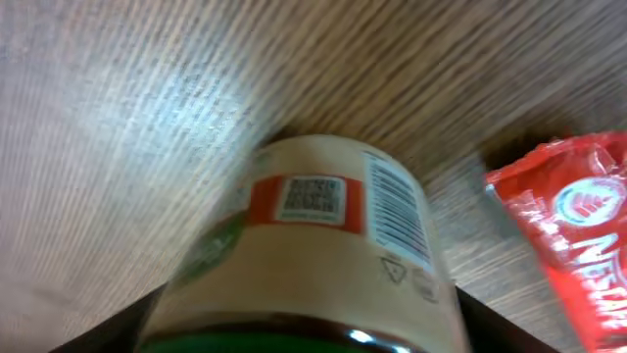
- The red-and-white packet located at (560, 189), left or right of the fingertips, and how much?
- Right by 66 mm
- How far above or below the gripper's pointing line is the red-and-white packet located at (560, 189) in the wrist camera image?
- Up by 33 mm
- I'd like the distance from the camera to the red-and-white packet located at (560, 189).
- 83 mm
